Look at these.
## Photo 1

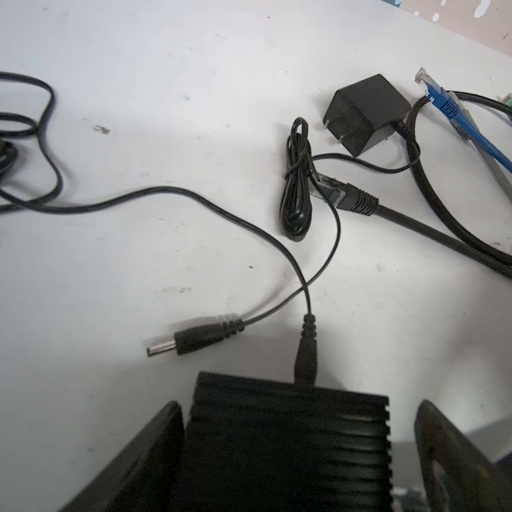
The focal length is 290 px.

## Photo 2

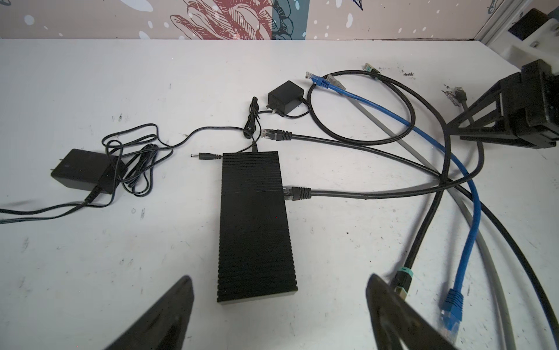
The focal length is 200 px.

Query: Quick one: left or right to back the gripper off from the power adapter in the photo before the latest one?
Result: left
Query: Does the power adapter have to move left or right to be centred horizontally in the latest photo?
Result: right
